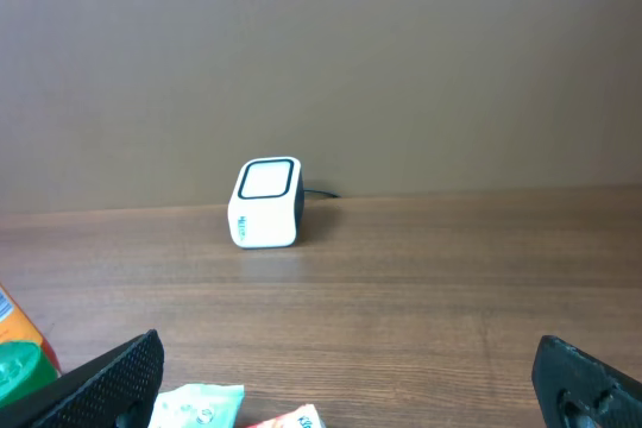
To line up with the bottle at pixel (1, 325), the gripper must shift left.
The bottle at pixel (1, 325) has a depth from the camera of 11.1 inches.
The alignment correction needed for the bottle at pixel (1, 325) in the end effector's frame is 10.1 inches to the left and 4.8 inches down.
